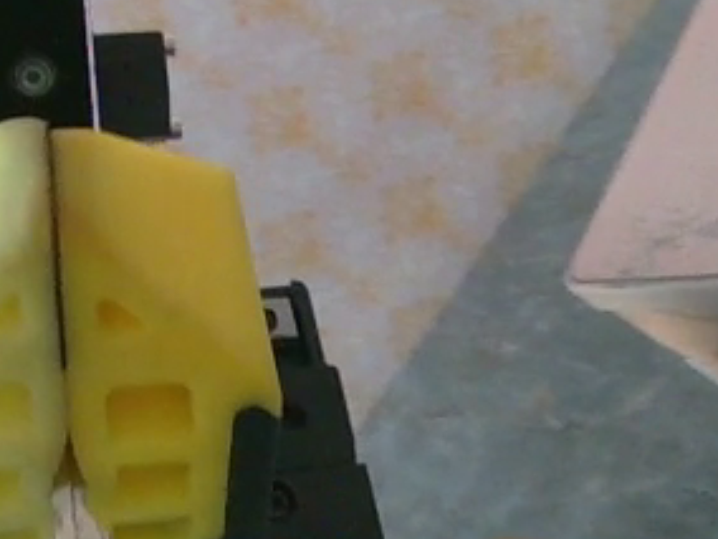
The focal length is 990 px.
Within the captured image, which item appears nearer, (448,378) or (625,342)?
(625,342)

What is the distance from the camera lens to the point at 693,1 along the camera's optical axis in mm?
642

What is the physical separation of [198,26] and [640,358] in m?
0.387

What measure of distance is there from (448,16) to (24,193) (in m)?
0.673

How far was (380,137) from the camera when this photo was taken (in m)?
0.744

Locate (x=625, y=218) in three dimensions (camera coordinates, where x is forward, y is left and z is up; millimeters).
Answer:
(394, -99, 20)

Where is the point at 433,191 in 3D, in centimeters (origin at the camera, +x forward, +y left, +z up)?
(76.2, -5.4, 6.0)

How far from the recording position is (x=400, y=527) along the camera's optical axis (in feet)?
1.920

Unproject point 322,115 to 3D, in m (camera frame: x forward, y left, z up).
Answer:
(0.730, 0.028, 0.114)

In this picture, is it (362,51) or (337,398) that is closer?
(337,398)

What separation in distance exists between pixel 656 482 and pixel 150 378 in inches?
14.36

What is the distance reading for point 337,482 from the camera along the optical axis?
169 mm

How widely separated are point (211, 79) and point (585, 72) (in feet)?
0.925

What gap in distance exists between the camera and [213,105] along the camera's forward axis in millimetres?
710

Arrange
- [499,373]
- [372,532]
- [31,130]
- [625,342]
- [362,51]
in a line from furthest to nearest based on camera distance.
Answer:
[362,51]
[499,373]
[625,342]
[372,532]
[31,130]

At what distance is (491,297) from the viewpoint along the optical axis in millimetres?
647

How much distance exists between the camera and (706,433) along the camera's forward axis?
1.398ft

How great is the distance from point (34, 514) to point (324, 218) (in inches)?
24.98

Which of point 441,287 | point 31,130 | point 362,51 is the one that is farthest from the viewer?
point 441,287

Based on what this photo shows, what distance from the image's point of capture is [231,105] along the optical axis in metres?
0.713

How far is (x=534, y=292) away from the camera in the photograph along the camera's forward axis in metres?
0.608

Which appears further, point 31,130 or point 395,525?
point 395,525

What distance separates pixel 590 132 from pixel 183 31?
28.7 cm
